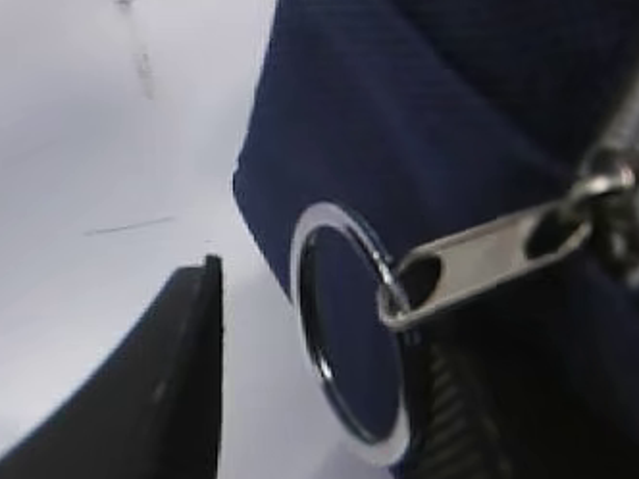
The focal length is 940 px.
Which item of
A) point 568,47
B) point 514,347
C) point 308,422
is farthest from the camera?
point 308,422

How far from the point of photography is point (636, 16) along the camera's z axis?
0.069m

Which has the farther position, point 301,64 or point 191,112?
point 191,112

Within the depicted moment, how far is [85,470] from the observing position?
0.077 m

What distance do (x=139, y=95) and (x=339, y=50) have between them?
10.0cm

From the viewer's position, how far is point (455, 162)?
94mm

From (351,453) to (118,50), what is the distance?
0.098 m

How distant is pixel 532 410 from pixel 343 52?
0.044 metres

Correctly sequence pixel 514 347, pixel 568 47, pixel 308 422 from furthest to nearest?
1. pixel 308 422
2. pixel 514 347
3. pixel 568 47

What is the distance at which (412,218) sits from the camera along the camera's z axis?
10.6 cm

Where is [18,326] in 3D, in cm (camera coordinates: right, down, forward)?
(-5.5, 1.5, 17.5)

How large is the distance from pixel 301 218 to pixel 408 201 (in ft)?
0.109

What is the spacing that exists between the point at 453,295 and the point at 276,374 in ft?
0.278

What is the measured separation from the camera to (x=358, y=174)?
11.5 cm

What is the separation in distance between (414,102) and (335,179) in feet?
0.092

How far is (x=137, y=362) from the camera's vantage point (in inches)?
3.69

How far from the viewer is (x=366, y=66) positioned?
0.335 ft

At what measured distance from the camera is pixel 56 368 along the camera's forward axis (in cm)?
17.2

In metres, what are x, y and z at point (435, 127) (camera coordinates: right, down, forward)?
(0.012, -0.011, 0.095)

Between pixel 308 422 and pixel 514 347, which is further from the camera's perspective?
pixel 308 422

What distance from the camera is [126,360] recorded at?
94 millimetres

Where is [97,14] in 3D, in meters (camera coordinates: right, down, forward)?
(-0.050, -0.050, 0.207)

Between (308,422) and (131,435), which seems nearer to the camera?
(131,435)
